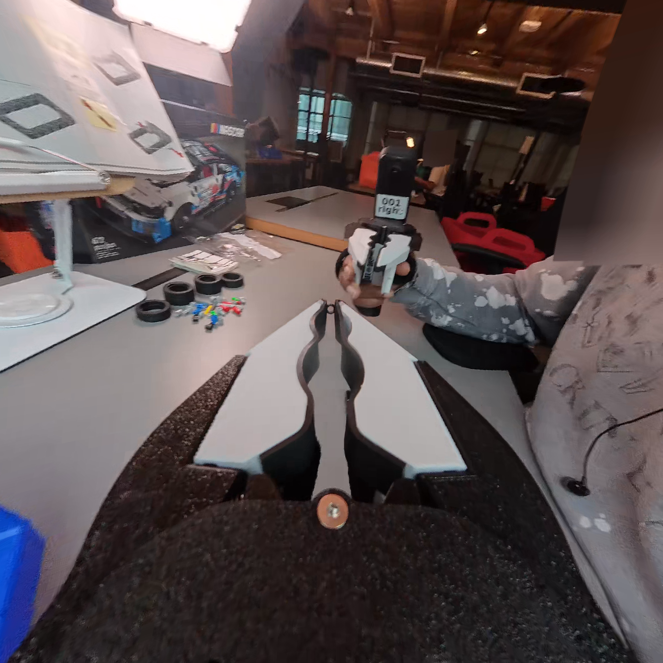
Guess how far pixel (349,20) is from the lens. Use cm. Answer: 451.9 centimeters
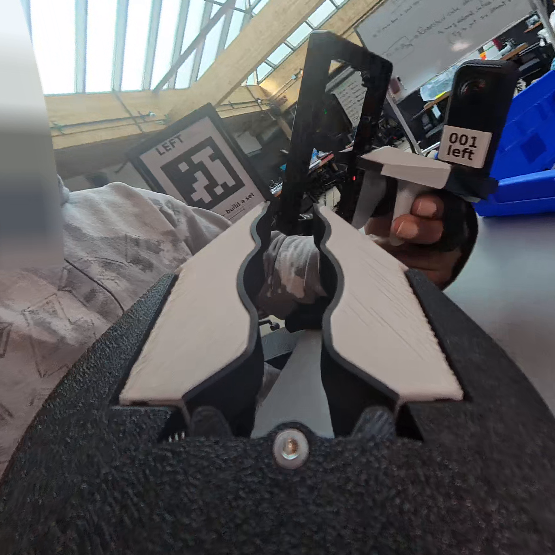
Guess how far pixel (379,262) is from the lens. Use cm. Answer: 9.7 centimeters
